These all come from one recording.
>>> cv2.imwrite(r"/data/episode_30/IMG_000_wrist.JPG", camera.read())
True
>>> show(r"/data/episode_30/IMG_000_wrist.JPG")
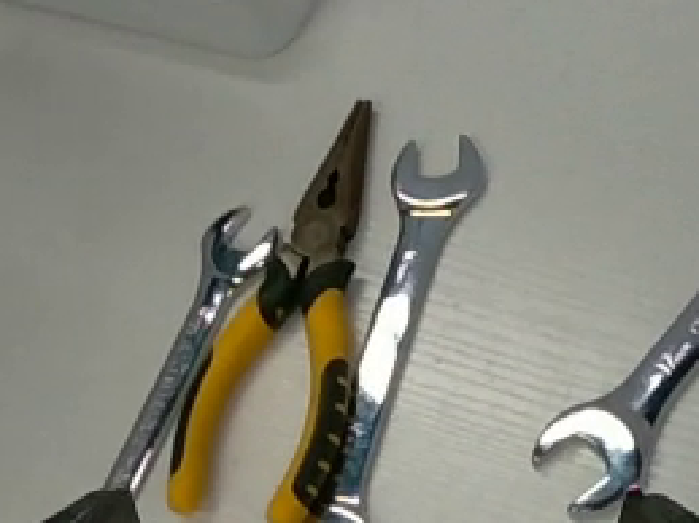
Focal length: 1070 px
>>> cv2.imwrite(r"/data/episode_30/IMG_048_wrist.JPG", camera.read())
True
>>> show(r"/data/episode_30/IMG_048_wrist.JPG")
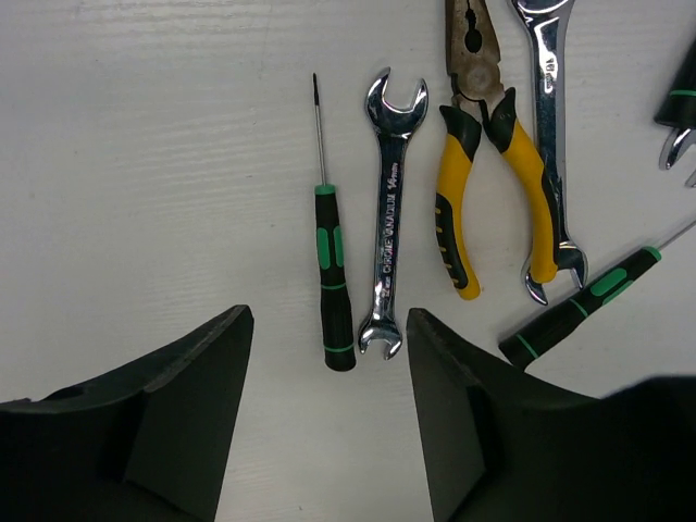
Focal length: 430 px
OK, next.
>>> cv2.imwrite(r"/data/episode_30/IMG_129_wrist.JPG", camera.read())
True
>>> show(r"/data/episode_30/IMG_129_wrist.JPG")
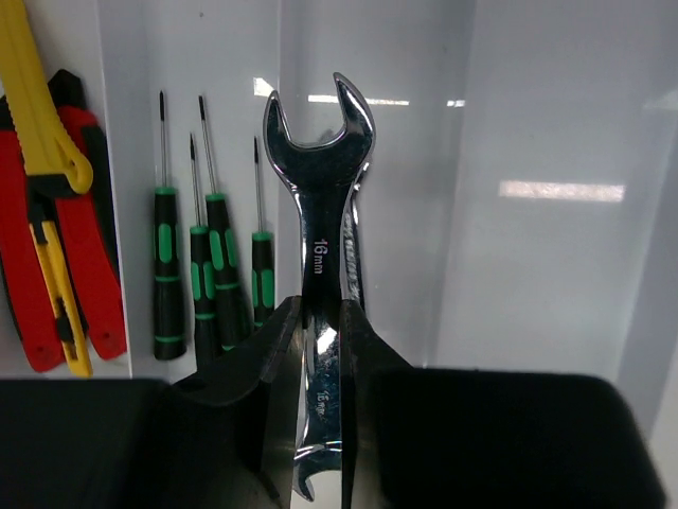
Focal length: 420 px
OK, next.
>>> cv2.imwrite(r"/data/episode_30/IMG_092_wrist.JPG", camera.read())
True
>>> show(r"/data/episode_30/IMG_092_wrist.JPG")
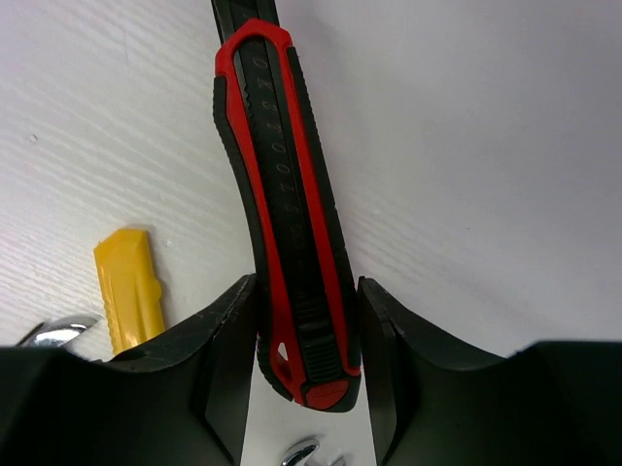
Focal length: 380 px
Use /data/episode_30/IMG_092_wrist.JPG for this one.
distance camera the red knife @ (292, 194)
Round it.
13cm.
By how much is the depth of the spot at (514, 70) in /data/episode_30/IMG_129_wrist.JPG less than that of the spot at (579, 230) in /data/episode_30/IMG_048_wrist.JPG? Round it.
4cm.
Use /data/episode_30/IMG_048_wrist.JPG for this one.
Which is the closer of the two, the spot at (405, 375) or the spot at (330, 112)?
The spot at (330, 112).
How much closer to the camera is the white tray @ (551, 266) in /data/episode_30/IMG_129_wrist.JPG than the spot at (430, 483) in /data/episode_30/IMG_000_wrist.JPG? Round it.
13cm.
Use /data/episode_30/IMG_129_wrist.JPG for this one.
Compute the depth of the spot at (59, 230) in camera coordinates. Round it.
23cm.
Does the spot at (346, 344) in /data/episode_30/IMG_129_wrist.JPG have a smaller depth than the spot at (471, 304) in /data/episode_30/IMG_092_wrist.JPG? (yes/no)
Yes.
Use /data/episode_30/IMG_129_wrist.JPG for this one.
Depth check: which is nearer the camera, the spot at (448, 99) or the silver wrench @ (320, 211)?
The silver wrench @ (320, 211).
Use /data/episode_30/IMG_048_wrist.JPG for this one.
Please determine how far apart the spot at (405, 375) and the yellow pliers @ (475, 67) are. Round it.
17cm.
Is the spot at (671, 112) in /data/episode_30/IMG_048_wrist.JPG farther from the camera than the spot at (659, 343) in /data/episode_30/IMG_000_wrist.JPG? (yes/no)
No.
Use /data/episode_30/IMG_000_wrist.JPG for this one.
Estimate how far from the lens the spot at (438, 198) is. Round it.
38cm.
